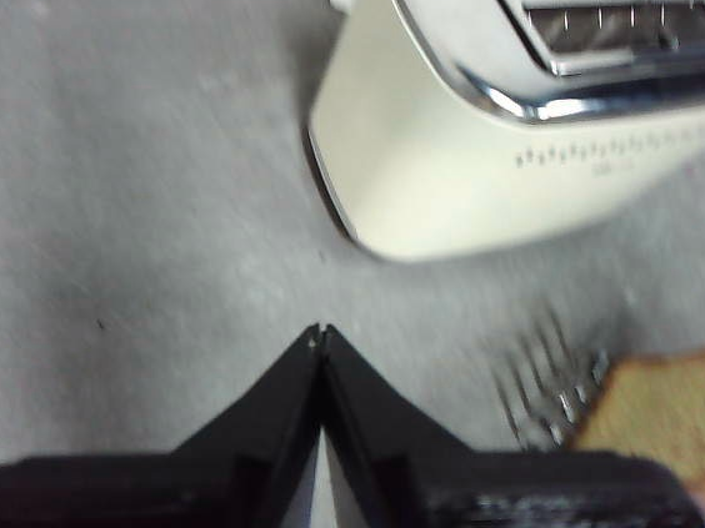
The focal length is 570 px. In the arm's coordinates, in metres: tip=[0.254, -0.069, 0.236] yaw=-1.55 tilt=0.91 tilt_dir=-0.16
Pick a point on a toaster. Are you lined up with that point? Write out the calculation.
Toaster: pixel (518, 79)
Going straight down, the gripper lands at: (234, 485)
Gap right in the picture: about 0.099 m
Gap up in the picture: about 0.148 m
Picture right, in the arm's axes = (cos(yaw), sin(yaw)) = (cos(-1.55), sin(-1.55)) = (0.021, -1.000)
Picture up, in the arm's axes = (-sin(yaw), cos(yaw)) = (1.000, 0.021)
Move = gap right * picture right + gap up * picture up = 0.099 * (0.021, -1.000) + 0.148 * (1.000, 0.021) = (0.150, -0.096) m
Target = tip + move = (0.254, -0.069) + (0.150, -0.096) = (0.404, -0.165) m
Distance to move = sqrt(0.150^2 + (-0.096)^2) = 0.178 m
Lined up (within 0.02 m)? 0.178 >= 0.02, so no
